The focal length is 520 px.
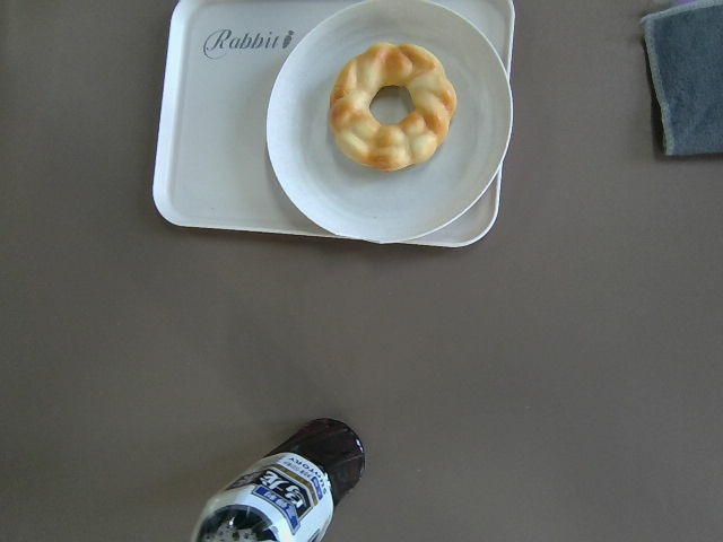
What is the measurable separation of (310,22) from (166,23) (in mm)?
145

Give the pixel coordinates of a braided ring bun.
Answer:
[392,105]

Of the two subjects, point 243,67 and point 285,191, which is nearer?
point 285,191

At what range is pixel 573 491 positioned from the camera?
1.317 ft

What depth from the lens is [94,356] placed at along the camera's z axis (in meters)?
0.495

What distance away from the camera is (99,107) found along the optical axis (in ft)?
1.667

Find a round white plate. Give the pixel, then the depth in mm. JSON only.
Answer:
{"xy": [453, 169], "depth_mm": 427}

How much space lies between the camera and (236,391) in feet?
1.520

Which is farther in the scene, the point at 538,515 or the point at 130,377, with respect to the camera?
the point at 130,377

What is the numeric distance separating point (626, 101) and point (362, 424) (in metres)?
0.335

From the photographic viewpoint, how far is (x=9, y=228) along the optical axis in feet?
1.715

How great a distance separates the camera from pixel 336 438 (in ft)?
1.311

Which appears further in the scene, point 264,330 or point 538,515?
point 264,330

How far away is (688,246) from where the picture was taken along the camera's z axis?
1.292ft

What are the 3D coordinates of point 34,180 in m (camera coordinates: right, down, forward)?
(-0.327, -0.089, 0.519)

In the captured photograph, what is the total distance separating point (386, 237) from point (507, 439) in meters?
0.187

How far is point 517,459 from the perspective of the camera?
0.411 metres

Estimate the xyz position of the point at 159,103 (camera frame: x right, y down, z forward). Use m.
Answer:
(-0.193, -0.158, 0.495)

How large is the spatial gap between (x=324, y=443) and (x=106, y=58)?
42.1cm
